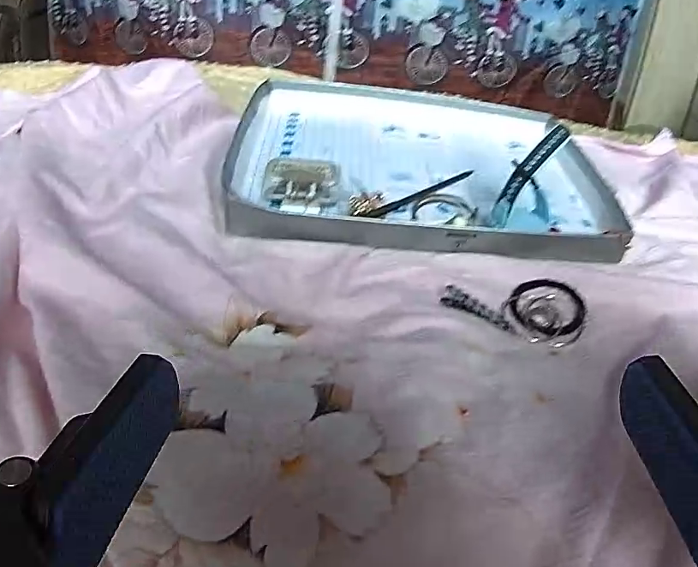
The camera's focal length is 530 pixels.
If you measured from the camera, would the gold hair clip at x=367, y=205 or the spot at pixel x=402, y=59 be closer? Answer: The gold hair clip at x=367, y=205 is closer.
